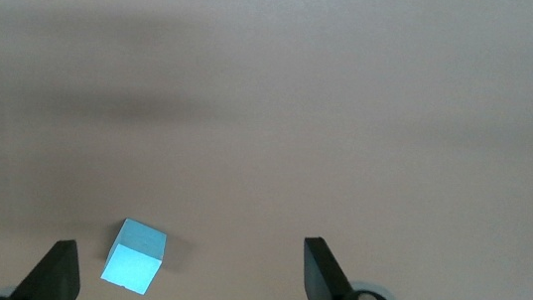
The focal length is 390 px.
1. Before the grasp: does the light blue cube fit within a 10 centimetres grip aperture? Return a boolean.
True
